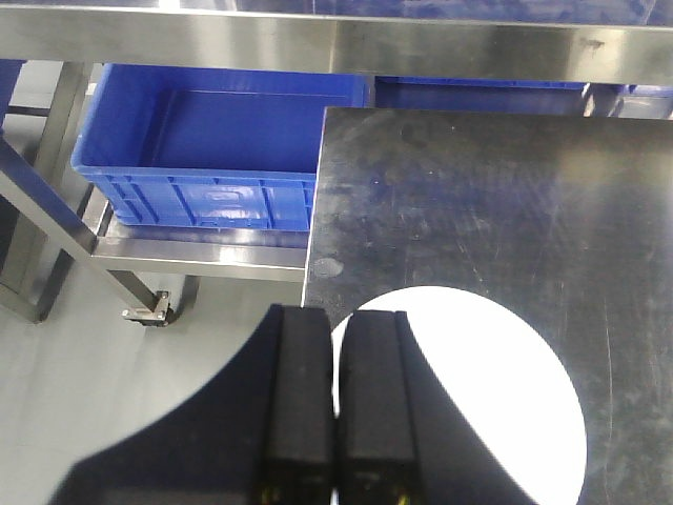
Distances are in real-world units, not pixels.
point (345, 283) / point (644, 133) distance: 30.7cm
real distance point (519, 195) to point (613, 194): 7.7cm
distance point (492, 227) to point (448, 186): 5.2cm
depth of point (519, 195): 45.1cm
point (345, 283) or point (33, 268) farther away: point (33, 268)
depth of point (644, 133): 47.8cm
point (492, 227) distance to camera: 43.6cm
